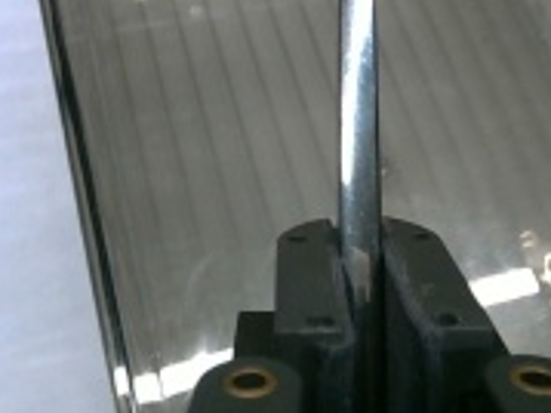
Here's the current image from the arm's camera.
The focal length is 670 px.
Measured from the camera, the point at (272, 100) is 0.211 m away.
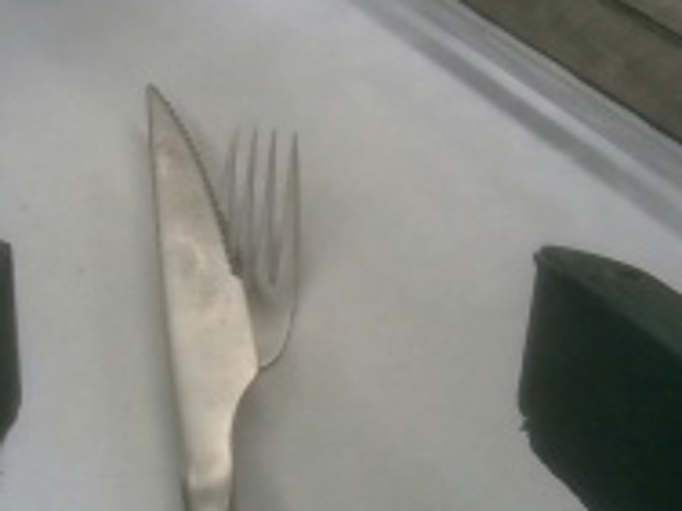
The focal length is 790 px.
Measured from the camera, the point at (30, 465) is 0.178 m away.
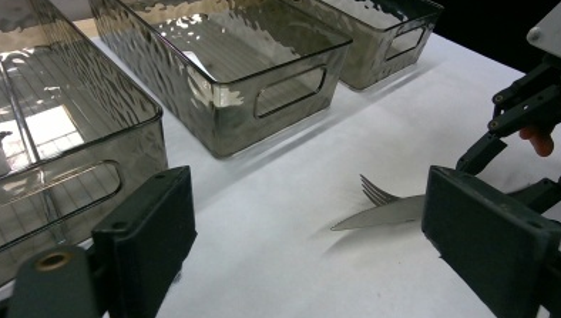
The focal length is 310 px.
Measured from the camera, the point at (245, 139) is 0.267 m away.
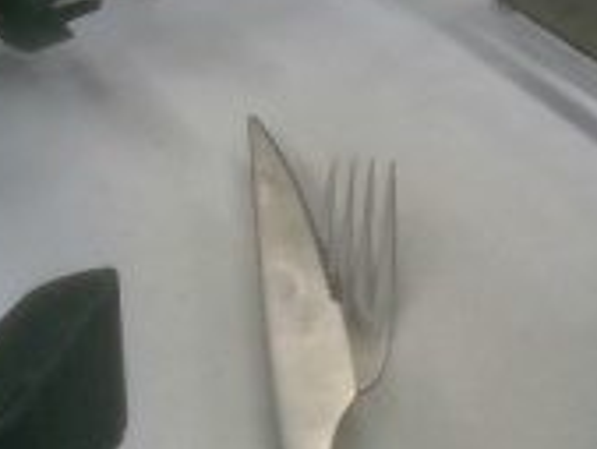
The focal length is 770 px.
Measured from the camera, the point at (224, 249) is 0.228 m away.
